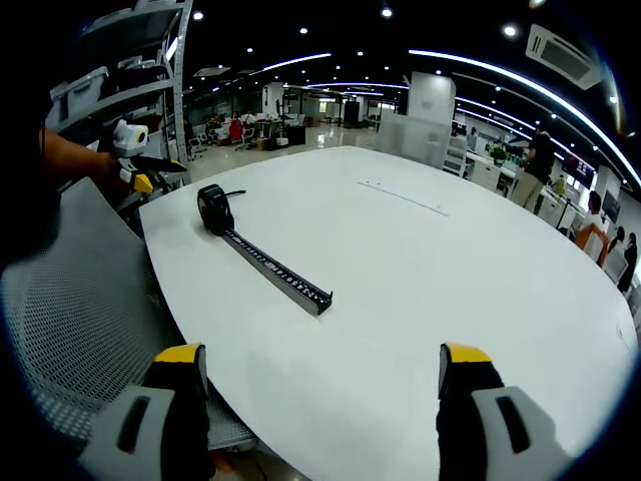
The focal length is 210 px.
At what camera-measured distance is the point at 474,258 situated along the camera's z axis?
13.95 inches

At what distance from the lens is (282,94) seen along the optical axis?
5.035 m

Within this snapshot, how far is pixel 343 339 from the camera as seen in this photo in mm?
221

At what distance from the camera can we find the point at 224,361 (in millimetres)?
185

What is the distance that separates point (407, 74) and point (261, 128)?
4.188 m

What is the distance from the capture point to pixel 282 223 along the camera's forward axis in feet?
1.354

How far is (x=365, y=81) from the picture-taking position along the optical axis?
488.7cm

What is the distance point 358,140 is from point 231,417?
5.280 m

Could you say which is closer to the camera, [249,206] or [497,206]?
[249,206]

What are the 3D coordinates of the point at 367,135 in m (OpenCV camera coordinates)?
(1.174, -3.019, 5.051)

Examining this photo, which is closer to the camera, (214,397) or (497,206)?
(214,397)

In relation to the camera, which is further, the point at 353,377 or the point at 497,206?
the point at 497,206

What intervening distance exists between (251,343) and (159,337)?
0.405ft

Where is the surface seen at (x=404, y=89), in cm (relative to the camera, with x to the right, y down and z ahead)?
(240.4, -471.6, 467.1)

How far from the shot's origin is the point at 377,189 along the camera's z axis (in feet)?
1.958

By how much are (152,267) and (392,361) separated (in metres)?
0.407

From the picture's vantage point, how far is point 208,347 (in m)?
0.195

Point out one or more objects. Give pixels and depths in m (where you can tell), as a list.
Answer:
- grey mesh chair seat (70, 302)
- black tape measure (212, 209): 0.345 m
- white power strip (400, 195): 0.573 m
